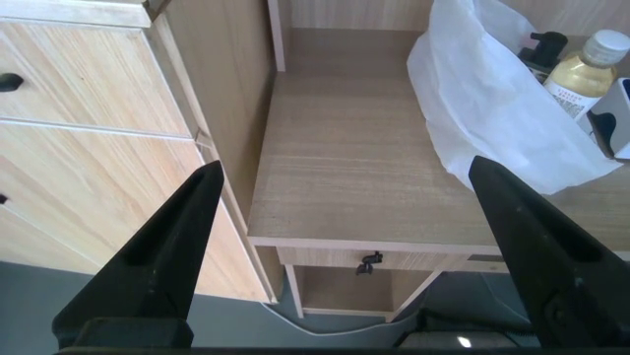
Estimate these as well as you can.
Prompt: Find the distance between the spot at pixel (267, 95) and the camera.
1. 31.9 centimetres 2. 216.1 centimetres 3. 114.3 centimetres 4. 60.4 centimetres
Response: 4. 60.4 centimetres

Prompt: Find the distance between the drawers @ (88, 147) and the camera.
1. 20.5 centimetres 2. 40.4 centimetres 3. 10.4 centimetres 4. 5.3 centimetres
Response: 2. 40.4 centimetres

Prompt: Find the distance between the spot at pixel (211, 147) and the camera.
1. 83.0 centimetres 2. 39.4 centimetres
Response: 2. 39.4 centimetres

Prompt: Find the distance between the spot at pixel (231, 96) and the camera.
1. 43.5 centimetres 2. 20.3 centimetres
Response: 1. 43.5 centimetres

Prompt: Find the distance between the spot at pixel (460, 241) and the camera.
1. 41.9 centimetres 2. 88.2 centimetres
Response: 1. 41.9 centimetres

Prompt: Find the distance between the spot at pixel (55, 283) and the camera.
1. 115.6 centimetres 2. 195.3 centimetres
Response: 1. 115.6 centimetres

